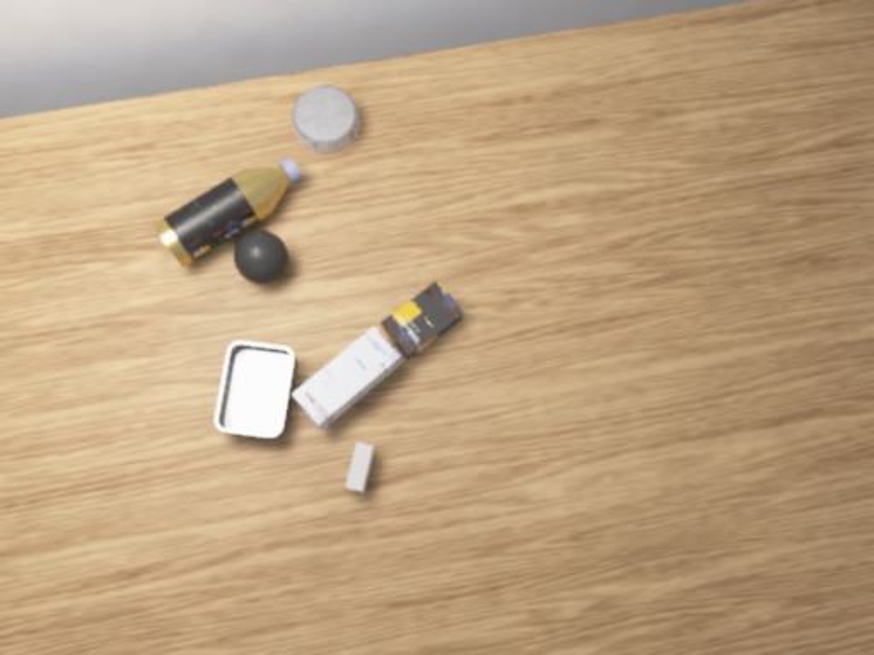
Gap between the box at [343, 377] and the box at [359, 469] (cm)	4.2
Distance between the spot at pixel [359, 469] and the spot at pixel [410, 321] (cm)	19.0
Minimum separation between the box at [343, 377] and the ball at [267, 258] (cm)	12.6
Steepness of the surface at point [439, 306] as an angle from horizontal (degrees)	0
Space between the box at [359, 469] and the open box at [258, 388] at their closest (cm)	8.8
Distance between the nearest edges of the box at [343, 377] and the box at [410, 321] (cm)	0.8
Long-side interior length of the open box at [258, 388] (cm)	10.3
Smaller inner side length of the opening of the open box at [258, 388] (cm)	7.4
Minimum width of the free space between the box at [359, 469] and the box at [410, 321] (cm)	11.5
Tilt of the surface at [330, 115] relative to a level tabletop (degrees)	0
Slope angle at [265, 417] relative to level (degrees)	0
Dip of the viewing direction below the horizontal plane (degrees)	76
